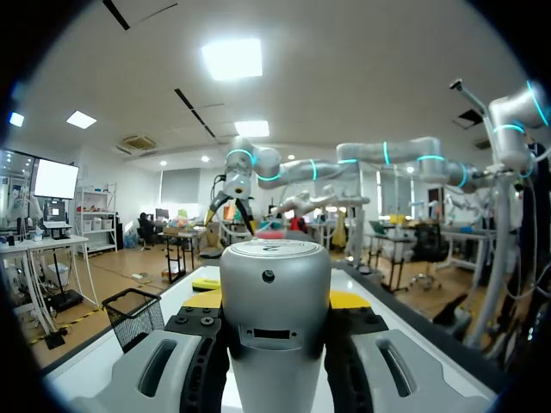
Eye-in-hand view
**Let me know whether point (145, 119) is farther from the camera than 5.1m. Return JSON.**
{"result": false}

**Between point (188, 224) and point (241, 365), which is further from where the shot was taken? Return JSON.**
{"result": "point (188, 224)"}

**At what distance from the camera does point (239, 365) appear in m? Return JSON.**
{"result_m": 0.07}

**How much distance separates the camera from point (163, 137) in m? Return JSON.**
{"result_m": 3.08}

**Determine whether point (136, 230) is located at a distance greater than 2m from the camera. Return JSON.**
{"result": true}

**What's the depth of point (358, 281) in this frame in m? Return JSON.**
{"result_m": 0.57}

